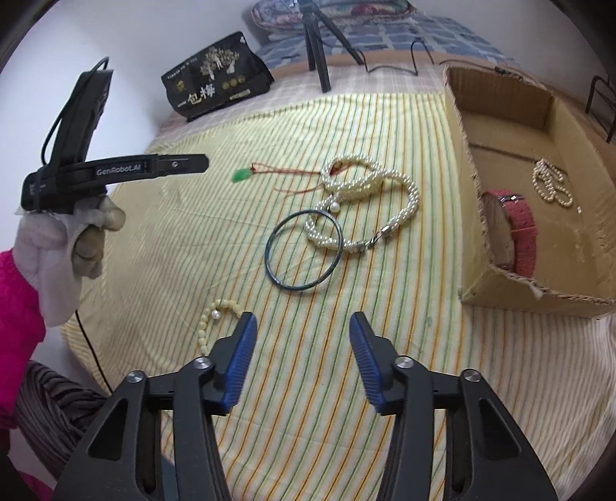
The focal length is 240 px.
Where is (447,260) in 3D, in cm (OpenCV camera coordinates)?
(10.7, 0.3, 15.2)

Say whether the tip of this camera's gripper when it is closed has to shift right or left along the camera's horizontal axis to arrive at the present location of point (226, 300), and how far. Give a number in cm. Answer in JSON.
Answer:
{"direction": "left", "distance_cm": 6.7}

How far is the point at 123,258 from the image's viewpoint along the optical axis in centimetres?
29.8

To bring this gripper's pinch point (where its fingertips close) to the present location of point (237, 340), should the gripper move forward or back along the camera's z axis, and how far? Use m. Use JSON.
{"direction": "back", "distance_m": 0.040}

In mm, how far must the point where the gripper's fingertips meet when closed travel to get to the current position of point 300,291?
54

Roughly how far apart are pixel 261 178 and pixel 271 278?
0.124 meters

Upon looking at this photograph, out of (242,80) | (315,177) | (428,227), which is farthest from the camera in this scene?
(242,80)

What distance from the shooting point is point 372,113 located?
0.250 m

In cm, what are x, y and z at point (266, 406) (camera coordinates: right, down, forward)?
(-2.7, 11.1, 14.9)

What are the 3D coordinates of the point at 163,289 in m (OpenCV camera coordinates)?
(-0.161, 0.038, 0.238)

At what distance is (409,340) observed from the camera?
139 mm

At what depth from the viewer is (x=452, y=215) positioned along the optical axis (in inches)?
6.45

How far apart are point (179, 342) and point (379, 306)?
0.607ft

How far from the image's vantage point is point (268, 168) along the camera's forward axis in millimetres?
260

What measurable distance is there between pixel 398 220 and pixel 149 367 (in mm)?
284

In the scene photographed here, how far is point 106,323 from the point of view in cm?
25.5

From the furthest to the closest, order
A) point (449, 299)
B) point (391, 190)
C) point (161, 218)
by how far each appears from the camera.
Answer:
point (161, 218)
point (391, 190)
point (449, 299)

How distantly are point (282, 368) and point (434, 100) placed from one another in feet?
1.176

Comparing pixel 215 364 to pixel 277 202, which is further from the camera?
pixel 277 202

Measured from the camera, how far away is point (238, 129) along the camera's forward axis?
333mm

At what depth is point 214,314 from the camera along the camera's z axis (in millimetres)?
194

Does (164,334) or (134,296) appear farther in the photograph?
(134,296)

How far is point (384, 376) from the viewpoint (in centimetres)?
6.7

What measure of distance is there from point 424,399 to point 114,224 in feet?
0.760

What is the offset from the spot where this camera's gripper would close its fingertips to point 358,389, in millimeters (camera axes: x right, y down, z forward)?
(36, 51, 7)

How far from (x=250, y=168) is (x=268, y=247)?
12.0 centimetres

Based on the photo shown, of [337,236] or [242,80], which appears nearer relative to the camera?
[337,236]
